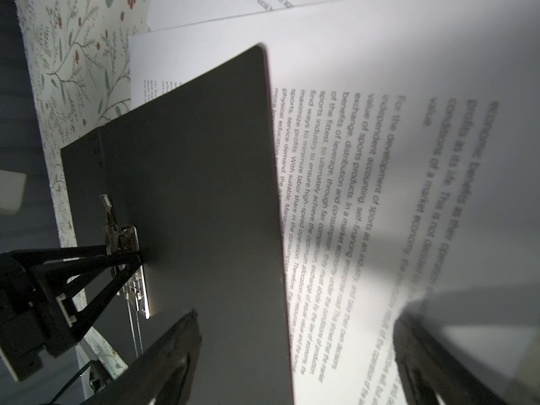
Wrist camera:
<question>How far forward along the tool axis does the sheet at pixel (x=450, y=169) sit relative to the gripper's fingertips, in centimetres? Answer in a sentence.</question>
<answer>The along-axis distance from the fingertips to the sheet at pixel (x=450, y=169) works out to 1.1 cm.</answer>
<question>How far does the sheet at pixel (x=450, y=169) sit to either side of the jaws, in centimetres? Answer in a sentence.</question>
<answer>Seen from the wrist camera, the sheet at pixel (x=450, y=169) is offset from the fingertips by 5.3 cm to the right.</answer>
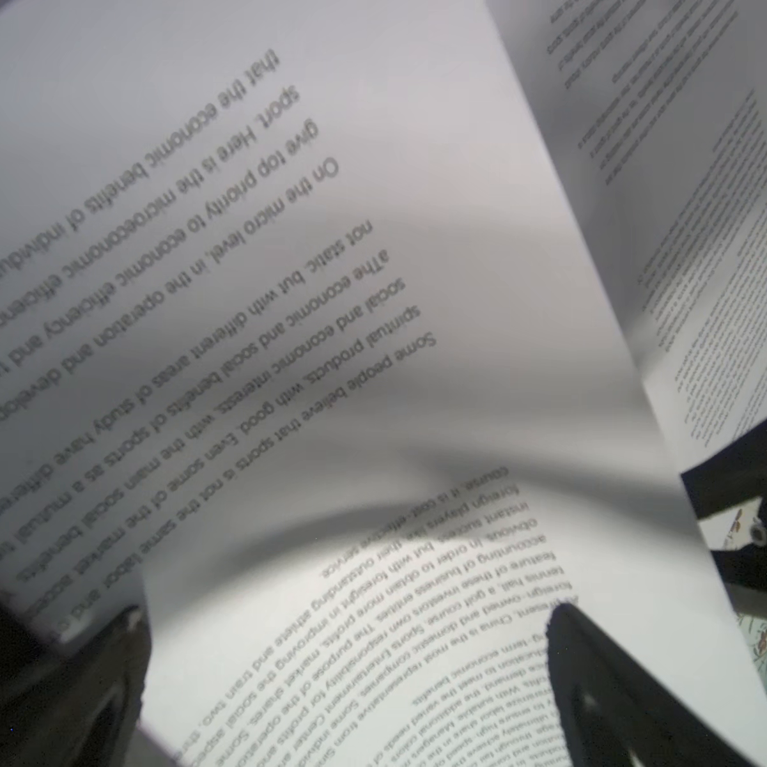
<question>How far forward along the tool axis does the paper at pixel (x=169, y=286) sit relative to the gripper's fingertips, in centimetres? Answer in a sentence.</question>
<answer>The along-axis distance from the fingertips to the paper at pixel (x=169, y=286) works out to 3.0 cm.</answer>
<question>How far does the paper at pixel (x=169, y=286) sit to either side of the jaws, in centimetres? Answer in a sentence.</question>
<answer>Seen from the wrist camera, the paper at pixel (x=169, y=286) is offset from the fingertips by 3.7 cm to the left.</answer>
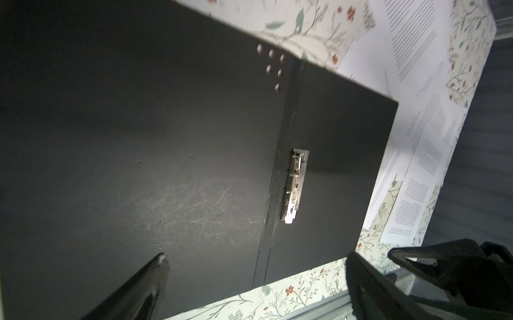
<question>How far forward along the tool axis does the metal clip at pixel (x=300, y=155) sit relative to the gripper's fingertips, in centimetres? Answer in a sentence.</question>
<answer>The along-axis distance from the fingertips to the metal clip at pixel (x=300, y=155) works out to 16.8 cm.</answer>
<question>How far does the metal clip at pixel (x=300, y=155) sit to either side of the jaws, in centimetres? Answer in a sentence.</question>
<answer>Seen from the wrist camera, the metal clip at pixel (x=300, y=155) is offset from the fingertips by 6.4 cm to the right.</answer>
